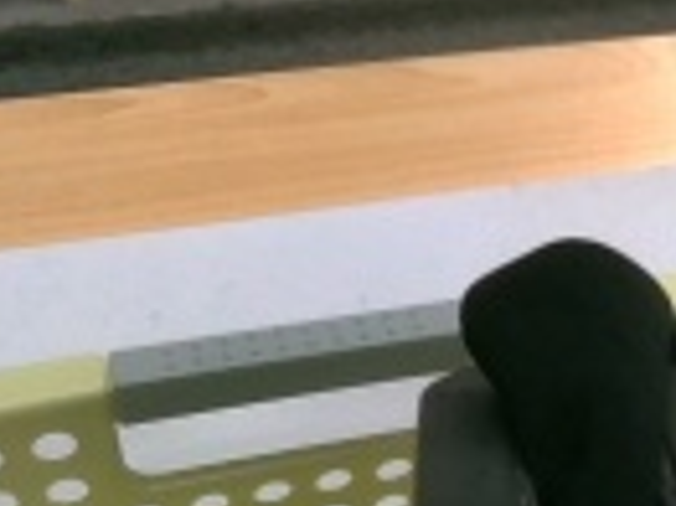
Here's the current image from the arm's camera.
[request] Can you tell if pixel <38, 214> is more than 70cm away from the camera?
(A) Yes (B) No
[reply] B
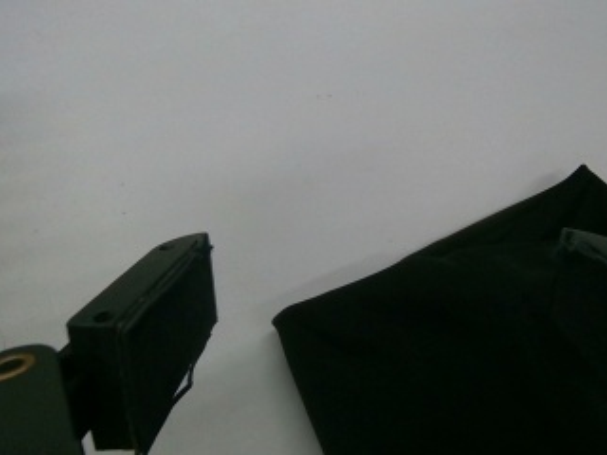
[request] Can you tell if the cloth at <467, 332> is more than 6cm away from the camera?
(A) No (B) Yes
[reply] B
